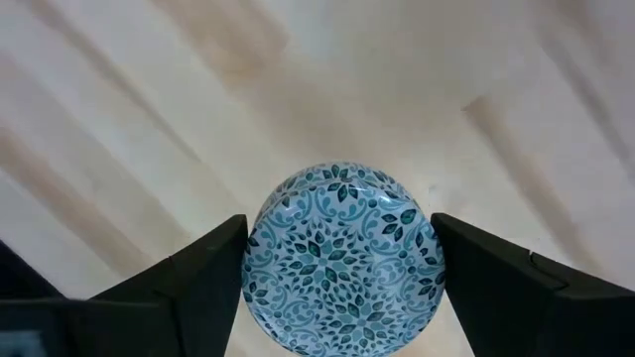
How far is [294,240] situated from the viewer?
0.290ft

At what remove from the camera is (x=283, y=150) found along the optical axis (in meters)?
0.18

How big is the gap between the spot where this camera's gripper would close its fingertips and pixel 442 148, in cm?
8.4

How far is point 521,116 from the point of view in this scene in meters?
0.15

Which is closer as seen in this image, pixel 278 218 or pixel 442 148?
pixel 278 218

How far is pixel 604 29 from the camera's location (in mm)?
134

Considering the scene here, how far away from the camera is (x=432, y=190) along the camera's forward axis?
0.567ft

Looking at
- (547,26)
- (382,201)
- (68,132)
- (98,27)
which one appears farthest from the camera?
(68,132)

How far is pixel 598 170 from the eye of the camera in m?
0.15

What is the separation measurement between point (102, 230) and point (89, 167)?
47 millimetres

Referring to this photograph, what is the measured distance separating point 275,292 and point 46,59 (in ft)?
0.66

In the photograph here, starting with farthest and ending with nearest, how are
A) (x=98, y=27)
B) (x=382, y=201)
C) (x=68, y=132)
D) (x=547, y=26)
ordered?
(x=68, y=132) > (x=98, y=27) > (x=547, y=26) > (x=382, y=201)

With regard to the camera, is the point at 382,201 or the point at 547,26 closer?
the point at 382,201

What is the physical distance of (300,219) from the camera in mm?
87

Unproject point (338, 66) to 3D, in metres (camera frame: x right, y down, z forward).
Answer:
(0.011, -0.055, 0.158)

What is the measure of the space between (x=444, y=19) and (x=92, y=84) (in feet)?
0.63

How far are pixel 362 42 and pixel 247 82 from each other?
6.2cm

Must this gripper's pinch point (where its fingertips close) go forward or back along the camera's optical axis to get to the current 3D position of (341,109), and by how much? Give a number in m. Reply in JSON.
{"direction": "forward", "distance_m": 0.057}

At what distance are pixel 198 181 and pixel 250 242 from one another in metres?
0.12

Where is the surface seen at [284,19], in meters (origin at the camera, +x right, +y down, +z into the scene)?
(-0.016, -0.077, 0.155)

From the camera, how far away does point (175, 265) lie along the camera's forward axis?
70mm

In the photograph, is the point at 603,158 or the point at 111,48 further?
the point at 111,48

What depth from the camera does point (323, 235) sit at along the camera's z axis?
0.288ft

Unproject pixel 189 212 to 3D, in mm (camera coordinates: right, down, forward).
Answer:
(-82, 22, 206)

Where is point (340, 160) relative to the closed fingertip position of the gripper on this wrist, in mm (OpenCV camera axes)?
(3, -28, 67)

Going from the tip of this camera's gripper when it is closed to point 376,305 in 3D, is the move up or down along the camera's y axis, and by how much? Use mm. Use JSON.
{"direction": "down", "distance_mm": 18}

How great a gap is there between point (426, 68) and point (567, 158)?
8.1 centimetres
